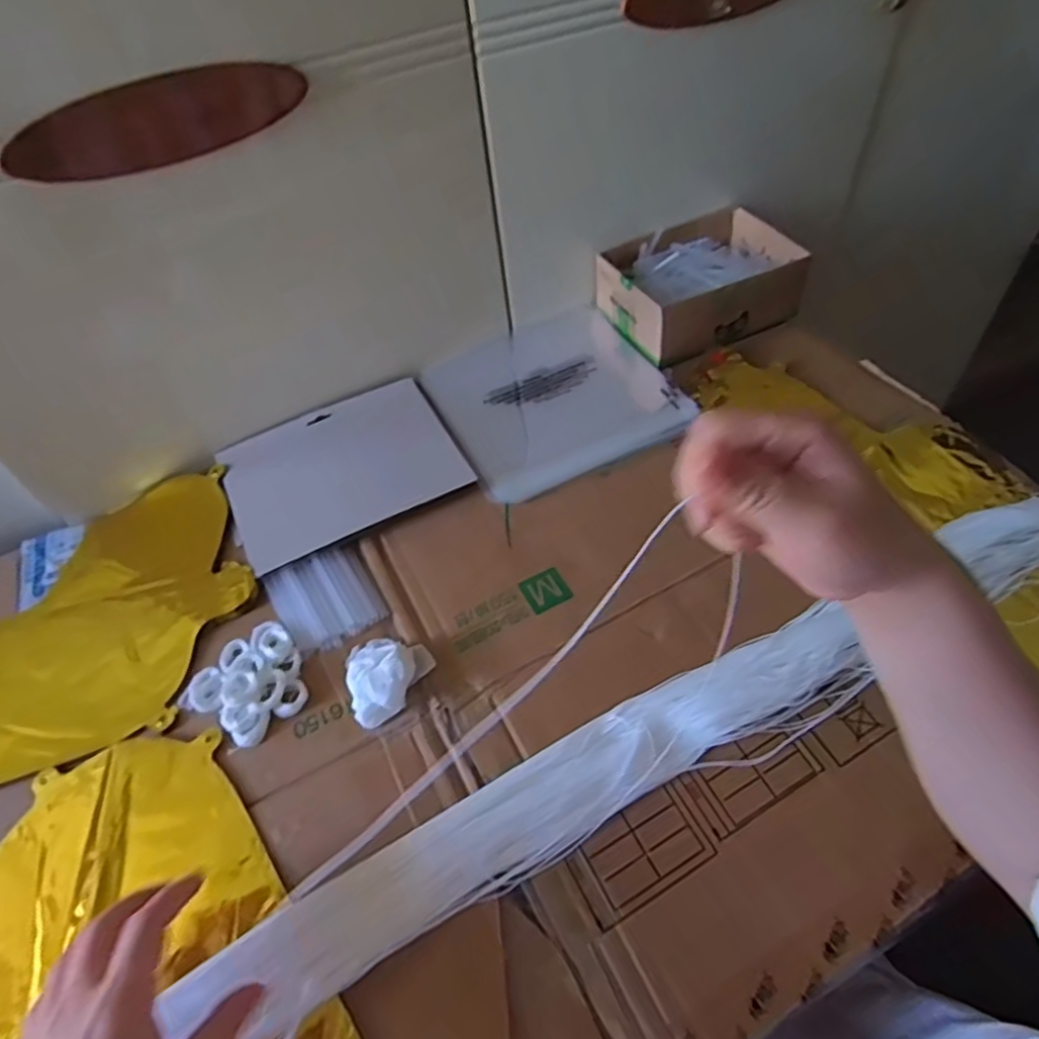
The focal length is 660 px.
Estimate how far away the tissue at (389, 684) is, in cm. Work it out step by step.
Endpoints: (375, 638), (375, 729)
Real span ≈ 6.4 cm
Apparent span = 729 − 638 = 91 px
Depth = focal length × real span / apparent span = 660 × 6.4 / 91 = 46.4 cm
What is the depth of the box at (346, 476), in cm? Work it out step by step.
Endpoints: (233, 521), (445, 427)
Real span ≈ 20.9 cm
Apparent span = √((445 − 233)² + (521 − 427)²) = 232 px
Depth = focal length × real span / apparent span = 660 × 20.9 / 232 = 59.5 cm
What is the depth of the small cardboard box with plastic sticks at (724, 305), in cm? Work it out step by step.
Endpoints: (607, 318), (802, 247)
Real span ≈ 21.9 cm
Apparent span = √((802 − 607)² + (318 − 247)²) = 208 px
Depth = focal length × real span / apparent span = 660 × 21.9 / 208 = 69.5 cm
